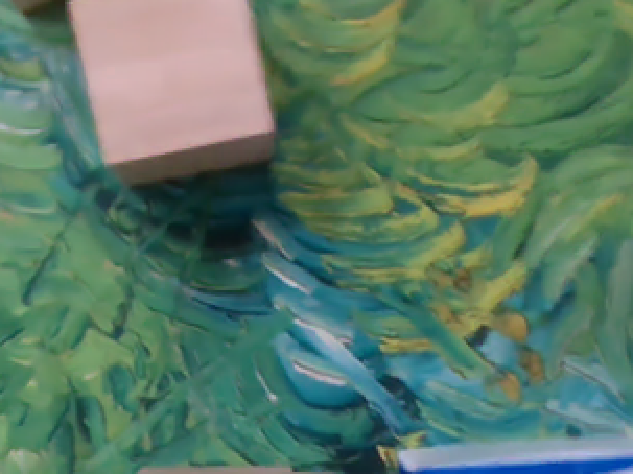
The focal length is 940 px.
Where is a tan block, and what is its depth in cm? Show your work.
Position in the image: (170, 40)
Edges: (91, 95), (261, 61)
Size in the image = sqrt((261 - 91)^2 + (95 - 61)^2) = 173 px
Real size: about 6.0 cm
Depth = focal length * real size / size in the image = 940 * 6.0 / 173 = 32.6 cm
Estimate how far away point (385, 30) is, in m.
0.382
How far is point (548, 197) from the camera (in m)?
0.380
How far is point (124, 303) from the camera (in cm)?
38.0
